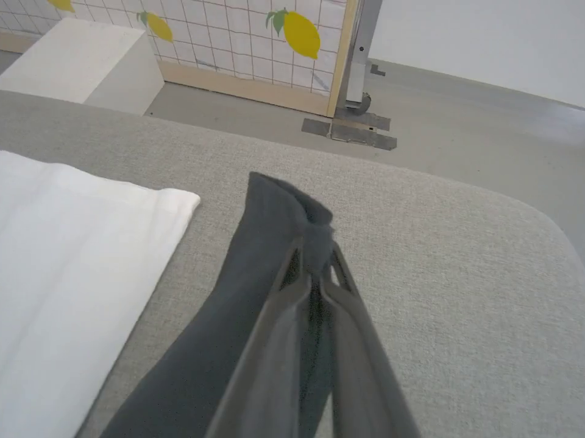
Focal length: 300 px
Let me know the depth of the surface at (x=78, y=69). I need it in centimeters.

64cm.

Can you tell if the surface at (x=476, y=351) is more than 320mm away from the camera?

No.

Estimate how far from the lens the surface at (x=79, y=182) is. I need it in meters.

0.24m.

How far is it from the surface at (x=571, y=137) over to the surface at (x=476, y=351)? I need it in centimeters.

101cm.

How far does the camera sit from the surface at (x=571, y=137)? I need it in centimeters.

84cm.

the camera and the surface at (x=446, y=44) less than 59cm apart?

No.

